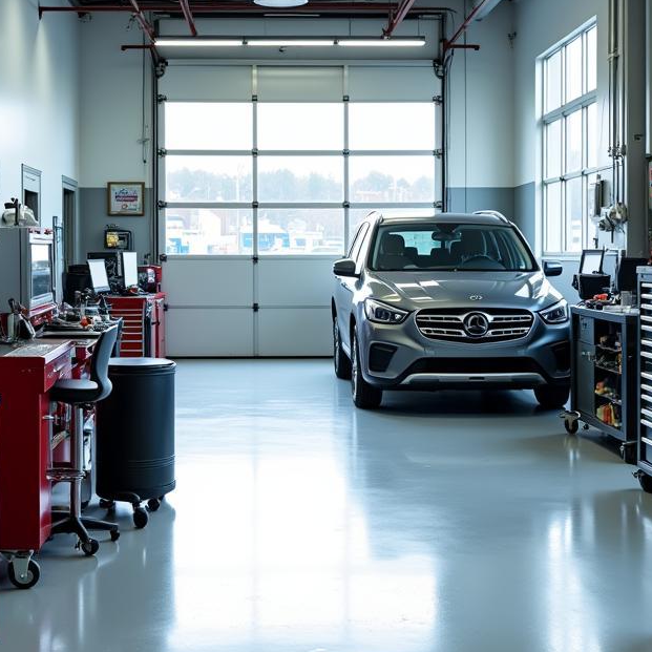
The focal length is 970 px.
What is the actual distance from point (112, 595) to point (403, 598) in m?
1.10

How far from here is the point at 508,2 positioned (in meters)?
12.7

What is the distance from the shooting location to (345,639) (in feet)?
10.9

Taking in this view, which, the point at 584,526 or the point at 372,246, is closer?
the point at 584,526

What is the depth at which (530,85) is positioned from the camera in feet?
39.2

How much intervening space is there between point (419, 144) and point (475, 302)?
5816mm

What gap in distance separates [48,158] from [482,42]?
5870 millimetres

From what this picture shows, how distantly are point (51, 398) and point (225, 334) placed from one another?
852 centimetres

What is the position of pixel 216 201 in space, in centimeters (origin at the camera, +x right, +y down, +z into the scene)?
(-144, -164, 1268)

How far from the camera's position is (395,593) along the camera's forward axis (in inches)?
148

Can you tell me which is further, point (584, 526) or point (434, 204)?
point (434, 204)

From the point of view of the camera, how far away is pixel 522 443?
6706 mm

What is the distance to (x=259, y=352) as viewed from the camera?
41.8 feet

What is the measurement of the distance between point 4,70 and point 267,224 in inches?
185

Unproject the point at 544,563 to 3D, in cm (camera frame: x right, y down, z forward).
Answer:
(91, 99, 412)

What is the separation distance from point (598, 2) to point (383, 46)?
321 centimetres

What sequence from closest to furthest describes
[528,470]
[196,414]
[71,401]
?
1. [71,401]
2. [528,470]
3. [196,414]

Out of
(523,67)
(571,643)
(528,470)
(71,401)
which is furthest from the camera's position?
(523,67)

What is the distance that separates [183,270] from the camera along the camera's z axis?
12.6 meters

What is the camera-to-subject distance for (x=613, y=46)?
872 cm

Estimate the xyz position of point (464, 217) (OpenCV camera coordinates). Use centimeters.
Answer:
(122, -96, 859)

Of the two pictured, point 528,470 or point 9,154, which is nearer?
point 528,470

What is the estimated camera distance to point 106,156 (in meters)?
12.5
